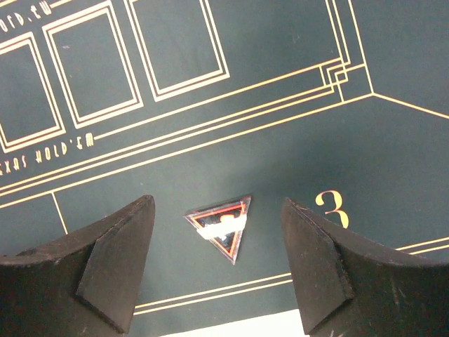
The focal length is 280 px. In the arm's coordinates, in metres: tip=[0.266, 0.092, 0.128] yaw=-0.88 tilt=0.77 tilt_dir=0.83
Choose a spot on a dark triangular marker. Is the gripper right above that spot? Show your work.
Dark triangular marker: at (220, 222)
Where the gripper would land: (235, 173)
Offset right in the picture ≈ -0.014 m
Offset up in the picture ≈ -0.050 m
Picture right, in the arm's axes = (cos(yaw), sin(yaw)) = (cos(-0.88), sin(-0.88)) = (0.637, -0.771)
Picture up, in the arm's axes = (-sin(yaw), cos(yaw)) = (0.771, 0.637)
Move = offset right · picture right + offset up · picture up = -0.014 · (0.637, -0.771) + (-0.050) · (0.771, 0.637) = (-0.047, -0.021) m
New position = tip + move = (0.266, 0.092) + (-0.047, -0.021) = (0.219, 0.071) m
Length of the move = √((-0.047)² + (-0.021)²) = 0.051 m
Lined up (within 0.02 m)? 0.051 ≥ 0.02, so no
